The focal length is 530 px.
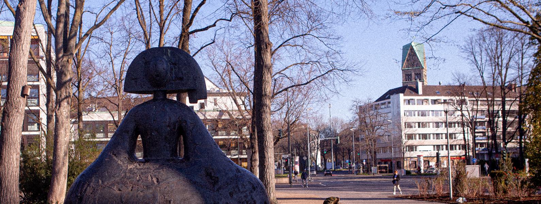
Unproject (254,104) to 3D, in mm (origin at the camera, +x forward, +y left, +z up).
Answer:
(23641, 725, -99)

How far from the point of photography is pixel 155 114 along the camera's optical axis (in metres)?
4.52

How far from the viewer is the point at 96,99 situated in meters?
31.7

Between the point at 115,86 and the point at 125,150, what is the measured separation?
24884mm

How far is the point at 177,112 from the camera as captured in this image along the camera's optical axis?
4555 millimetres

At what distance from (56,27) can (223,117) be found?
1735 inches

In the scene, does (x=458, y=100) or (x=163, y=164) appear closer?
(x=163, y=164)

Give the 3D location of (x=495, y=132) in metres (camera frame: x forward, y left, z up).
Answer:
(47.22, -20.14, -2.73)

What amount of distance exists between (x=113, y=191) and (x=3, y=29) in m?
51.9

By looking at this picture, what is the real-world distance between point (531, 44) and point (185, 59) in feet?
64.5

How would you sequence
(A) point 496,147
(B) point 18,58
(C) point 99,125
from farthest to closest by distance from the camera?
(C) point 99,125, (A) point 496,147, (B) point 18,58

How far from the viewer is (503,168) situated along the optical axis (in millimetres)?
25094

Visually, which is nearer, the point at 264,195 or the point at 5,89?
the point at 264,195

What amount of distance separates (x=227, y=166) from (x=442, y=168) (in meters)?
26.9

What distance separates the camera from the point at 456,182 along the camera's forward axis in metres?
23.2

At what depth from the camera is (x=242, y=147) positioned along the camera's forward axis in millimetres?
66625

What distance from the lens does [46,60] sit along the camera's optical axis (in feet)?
68.2

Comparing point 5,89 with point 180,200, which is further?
point 5,89

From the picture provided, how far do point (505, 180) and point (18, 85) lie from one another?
19.6m

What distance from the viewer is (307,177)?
41500mm

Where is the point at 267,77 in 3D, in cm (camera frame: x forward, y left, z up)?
(1371, 8, 64)

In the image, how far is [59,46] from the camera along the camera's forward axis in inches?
609

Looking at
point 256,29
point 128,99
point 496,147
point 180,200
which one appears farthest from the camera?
point 496,147
